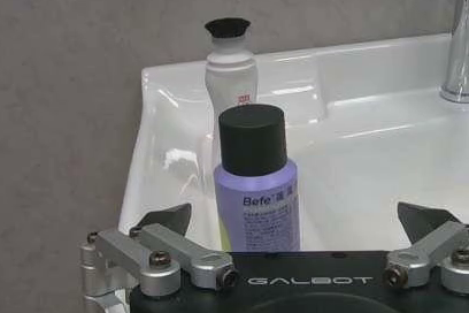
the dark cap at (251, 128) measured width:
0.031 metres
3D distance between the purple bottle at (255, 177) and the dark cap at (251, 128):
0.025 metres
